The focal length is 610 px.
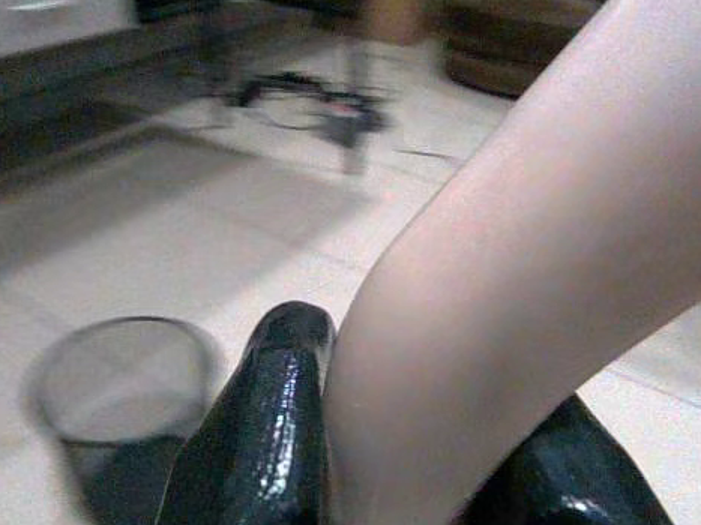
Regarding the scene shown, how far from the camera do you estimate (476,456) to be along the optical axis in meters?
0.062

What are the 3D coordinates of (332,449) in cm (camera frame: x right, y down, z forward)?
(-0.2, 2.1, 6.8)

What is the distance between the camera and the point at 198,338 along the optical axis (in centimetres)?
79.5

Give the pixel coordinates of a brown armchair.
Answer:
(514, 21)

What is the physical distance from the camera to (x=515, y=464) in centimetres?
6.1

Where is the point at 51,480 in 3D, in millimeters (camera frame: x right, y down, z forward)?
(-432, 315, 858)

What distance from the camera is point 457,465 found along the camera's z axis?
6.3 centimetres

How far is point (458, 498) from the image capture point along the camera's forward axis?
0.066 metres

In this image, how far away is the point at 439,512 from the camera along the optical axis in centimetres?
6.7

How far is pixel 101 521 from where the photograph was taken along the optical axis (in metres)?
0.782

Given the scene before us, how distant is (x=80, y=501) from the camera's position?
2.745 ft
